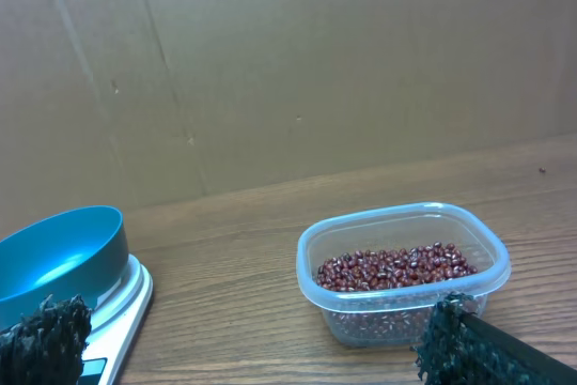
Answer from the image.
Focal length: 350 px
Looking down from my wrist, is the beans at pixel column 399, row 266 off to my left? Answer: No.
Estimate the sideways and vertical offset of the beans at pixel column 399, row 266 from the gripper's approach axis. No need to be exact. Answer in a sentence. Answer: It's 0.12 meters to the right and 0.12 meters down in the gripper's frame.
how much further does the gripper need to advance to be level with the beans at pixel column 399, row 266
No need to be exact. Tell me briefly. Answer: About 0.19 meters along the axis.
